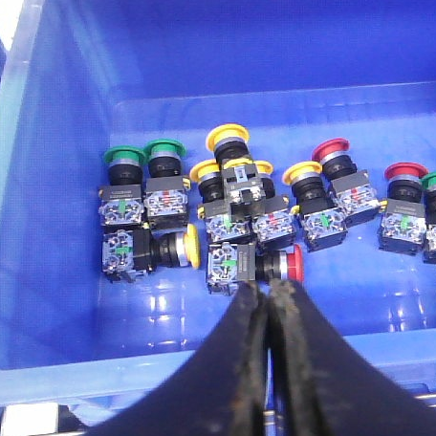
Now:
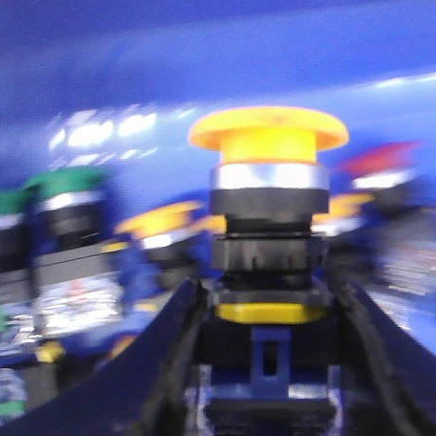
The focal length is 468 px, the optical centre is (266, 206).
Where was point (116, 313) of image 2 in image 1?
[183, 209]
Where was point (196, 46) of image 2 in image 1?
[237, 97]
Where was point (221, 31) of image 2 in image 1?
[251, 90]
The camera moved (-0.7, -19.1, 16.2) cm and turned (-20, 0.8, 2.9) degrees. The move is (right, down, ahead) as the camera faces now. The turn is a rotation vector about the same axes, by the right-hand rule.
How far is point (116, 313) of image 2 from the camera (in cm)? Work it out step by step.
Match in image 1: (183, 209)
Lens distortion: small
Without the rotation = (183, 209) rotated by (20, -0.8, -2.9) degrees = (167, 44)
Shift in y = 44 − 313 = -269 px
Pixels from centre = 44 − 206 = -162 px
Depth = (focal length × move down − pixels from centre × move ahead) ÷ shift = (468 × (-19.1) − (-162) × 16.2) ÷ (-269) = (-8938.8 − (-2624.4)) ÷ (-269) = -6314.4 ÷ (-269) = 23.5 cm
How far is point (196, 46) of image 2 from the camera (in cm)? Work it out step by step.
Match in image 1: (237, 97)
Lens distortion: small
Without the rotation = (237, 97) rotated by (20, -0.8, -2.9) degrees = (214, -97)
Shift in y = -97 − 46 = -143 px
Pixels from centre = -97 − 206 = -303 px
Depth = (focal length × move down − pixels from centre × move ahead) ÷ shift = (468 × (-19.1) − (-303) × 16.2) ÷ (-143) = (-8938.8 − (-4908.6)) ÷ (-143) = -4030.2 ÷ (-143) = 28.2 cm
